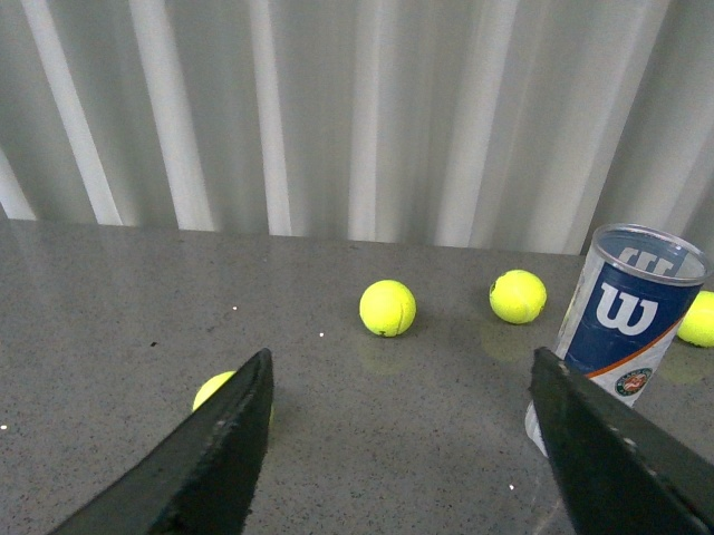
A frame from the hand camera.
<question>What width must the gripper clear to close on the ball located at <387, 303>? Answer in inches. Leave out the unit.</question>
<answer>2.6</answer>
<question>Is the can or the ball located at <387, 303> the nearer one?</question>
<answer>can</answer>
